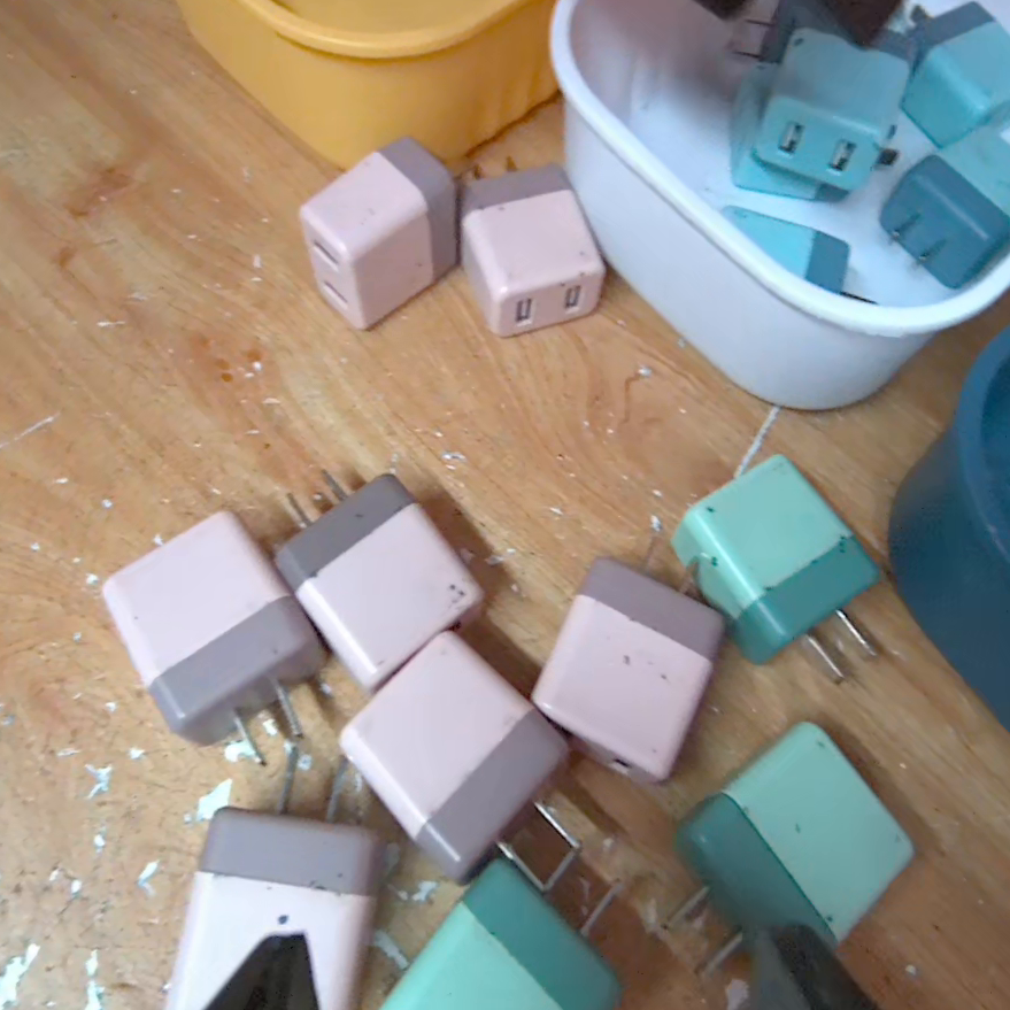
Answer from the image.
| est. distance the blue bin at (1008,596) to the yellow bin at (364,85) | 9 in |
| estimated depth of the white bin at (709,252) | 9 in |
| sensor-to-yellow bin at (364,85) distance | 10 in |
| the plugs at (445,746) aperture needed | 2 in |
